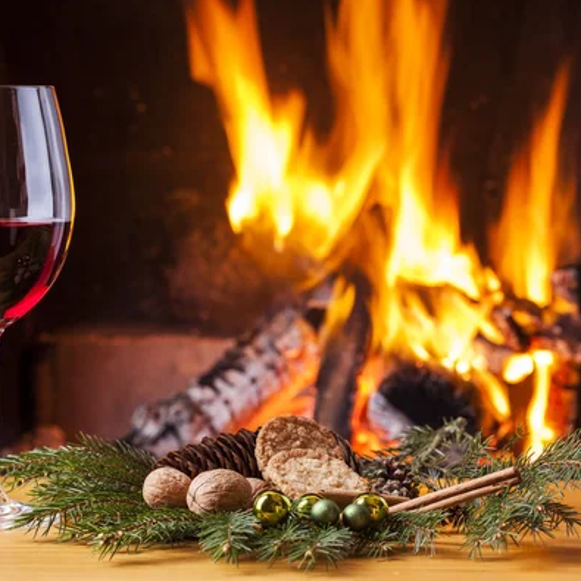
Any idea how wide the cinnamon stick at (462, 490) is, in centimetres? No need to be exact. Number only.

1

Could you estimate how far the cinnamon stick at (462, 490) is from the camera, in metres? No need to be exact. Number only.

0.95

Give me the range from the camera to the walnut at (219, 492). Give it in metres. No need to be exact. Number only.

0.96

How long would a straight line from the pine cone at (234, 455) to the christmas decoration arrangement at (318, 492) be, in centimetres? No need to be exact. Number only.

7

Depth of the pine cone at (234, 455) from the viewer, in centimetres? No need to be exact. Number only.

102

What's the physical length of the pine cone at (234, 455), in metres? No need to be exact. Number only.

0.10

